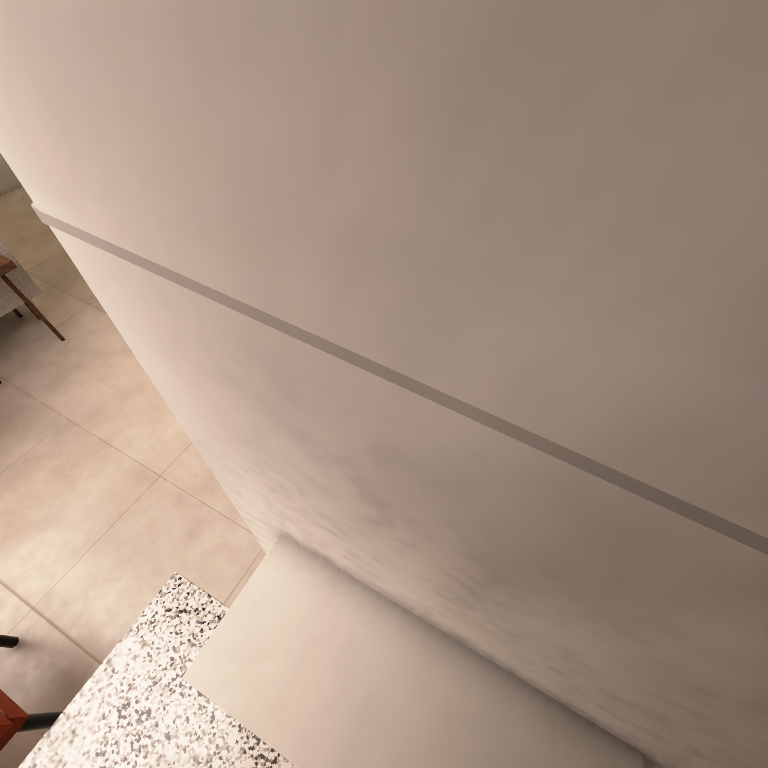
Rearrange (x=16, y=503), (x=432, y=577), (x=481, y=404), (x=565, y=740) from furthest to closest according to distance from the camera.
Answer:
(x=16, y=503) → (x=565, y=740) → (x=432, y=577) → (x=481, y=404)

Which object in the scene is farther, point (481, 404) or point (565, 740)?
point (565, 740)

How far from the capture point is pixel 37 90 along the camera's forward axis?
140mm

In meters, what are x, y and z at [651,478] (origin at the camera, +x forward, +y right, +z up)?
(0.129, 0.086, -0.031)

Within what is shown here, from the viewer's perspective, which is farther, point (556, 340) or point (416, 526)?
point (416, 526)

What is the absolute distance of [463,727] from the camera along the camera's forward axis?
0.41m

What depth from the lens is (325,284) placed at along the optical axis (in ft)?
0.45

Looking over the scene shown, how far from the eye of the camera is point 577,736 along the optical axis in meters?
0.41

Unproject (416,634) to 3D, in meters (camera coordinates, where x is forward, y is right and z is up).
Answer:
(0.452, 0.037, -0.284)

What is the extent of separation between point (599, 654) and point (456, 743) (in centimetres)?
23.5

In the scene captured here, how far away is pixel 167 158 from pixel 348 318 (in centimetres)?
7.9

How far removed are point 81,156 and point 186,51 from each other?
0.279 feet

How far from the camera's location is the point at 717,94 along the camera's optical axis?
0.207 ft

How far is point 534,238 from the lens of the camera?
3.65 inches

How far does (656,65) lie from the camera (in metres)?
0.06

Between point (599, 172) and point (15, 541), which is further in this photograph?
point (15, 541)

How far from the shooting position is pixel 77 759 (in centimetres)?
58.8

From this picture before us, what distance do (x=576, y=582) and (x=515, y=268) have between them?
0.18 meters

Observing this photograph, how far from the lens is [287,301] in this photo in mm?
156

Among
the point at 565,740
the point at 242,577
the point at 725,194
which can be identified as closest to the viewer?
the point at 725,194

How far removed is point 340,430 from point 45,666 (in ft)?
6.18

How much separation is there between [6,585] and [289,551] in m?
1.75

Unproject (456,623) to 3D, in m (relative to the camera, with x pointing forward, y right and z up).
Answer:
(0.398, 0.072, -0.239)
